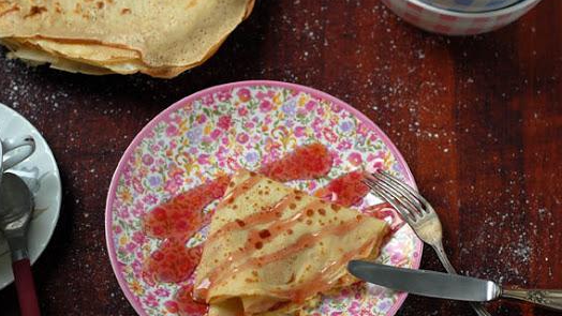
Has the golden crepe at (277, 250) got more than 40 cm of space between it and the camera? yes
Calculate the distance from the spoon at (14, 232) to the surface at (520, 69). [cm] around 37.0 cm
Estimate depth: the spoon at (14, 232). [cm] around 87.1 cm
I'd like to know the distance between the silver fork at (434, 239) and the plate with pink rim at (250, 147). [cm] around 14.0 cm
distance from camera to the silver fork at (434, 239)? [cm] around 89.1 cm
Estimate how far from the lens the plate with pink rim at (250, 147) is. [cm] around 92.6 cm
